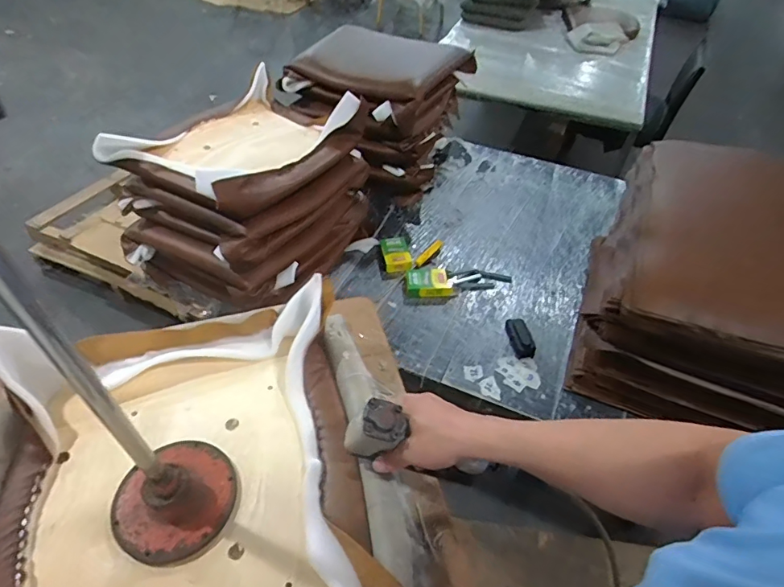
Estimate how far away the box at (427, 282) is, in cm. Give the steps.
Endpoints: (405, 286), (452, 283)
Actual size ≈ 13.0 cm
Apparent size = √((452 − 405)² + (286 − 283)²) = 47 px
Focal length ≈ 480 px
Depth = focal length × actual size / apparent size = 480 × 13.0 / 47 = 132.8 cm
